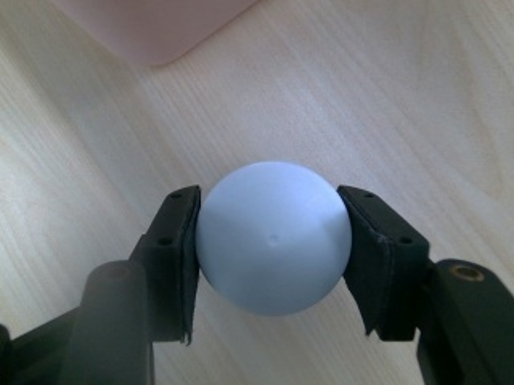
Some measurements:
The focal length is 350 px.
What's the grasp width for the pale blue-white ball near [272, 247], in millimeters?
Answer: 39 millimeters wide.
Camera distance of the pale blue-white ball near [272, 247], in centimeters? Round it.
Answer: It's about 8 centimeters away.
